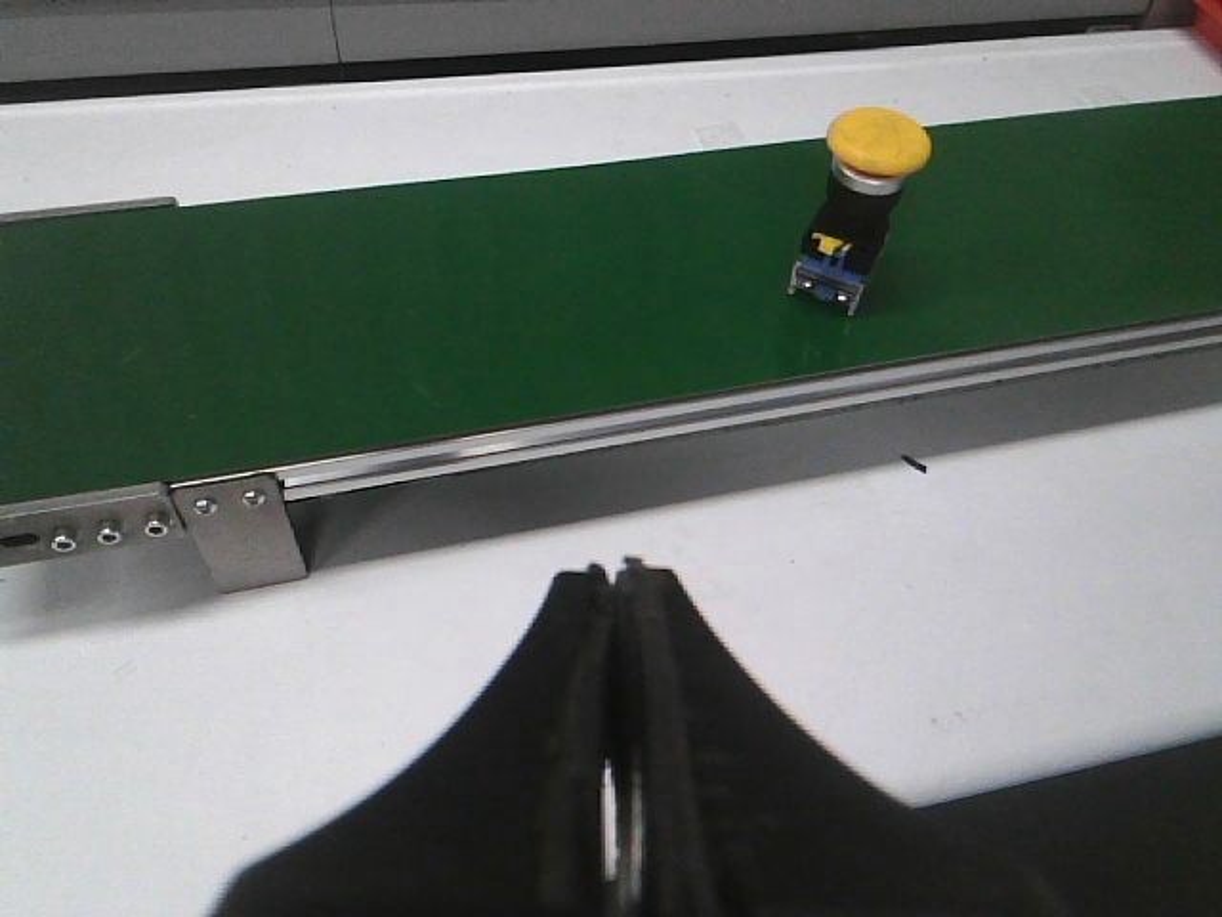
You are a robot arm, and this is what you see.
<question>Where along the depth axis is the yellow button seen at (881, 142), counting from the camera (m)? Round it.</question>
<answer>It's roughly 0.34 m from the lens.</answer>
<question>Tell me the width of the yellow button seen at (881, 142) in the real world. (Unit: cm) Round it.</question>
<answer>Looks like 4 cm.</answer>
